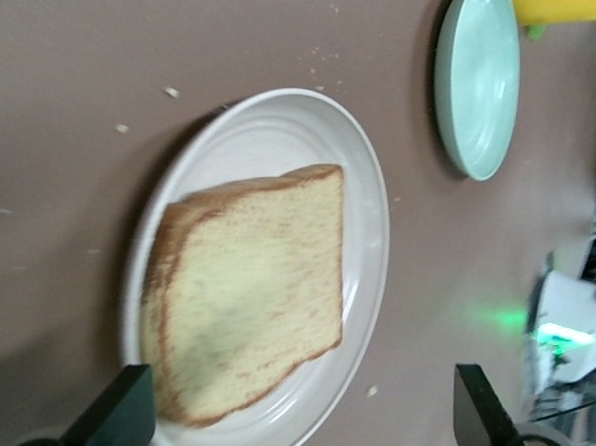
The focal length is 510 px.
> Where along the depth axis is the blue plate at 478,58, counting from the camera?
approximately 52.1cm
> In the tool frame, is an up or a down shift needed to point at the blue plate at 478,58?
up
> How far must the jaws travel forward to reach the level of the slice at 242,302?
approximately 8.4cm
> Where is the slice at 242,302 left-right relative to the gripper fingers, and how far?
3.6cm to the left
